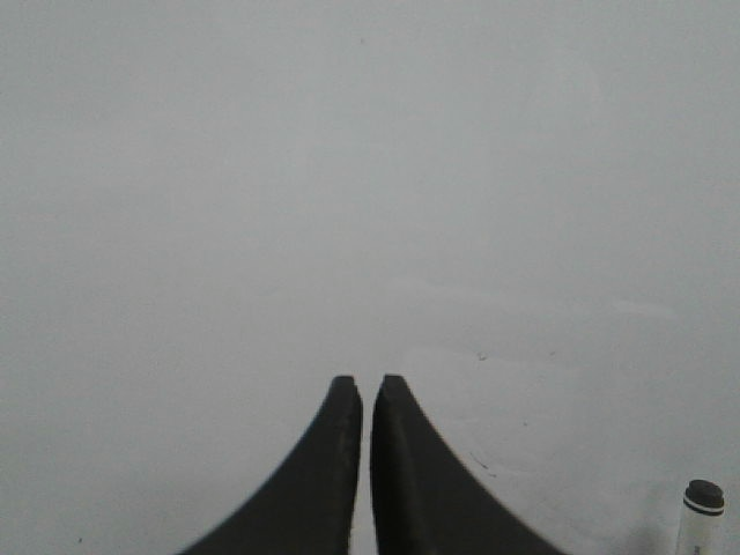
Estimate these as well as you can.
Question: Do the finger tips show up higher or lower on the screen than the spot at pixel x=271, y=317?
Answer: lower

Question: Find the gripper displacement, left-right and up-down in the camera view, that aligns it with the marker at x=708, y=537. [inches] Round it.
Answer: right 6 inches, then down 6 inches

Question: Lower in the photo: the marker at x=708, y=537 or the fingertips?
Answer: the marker at x=708, y=537

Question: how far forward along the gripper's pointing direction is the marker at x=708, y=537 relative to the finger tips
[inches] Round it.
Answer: 4 inches

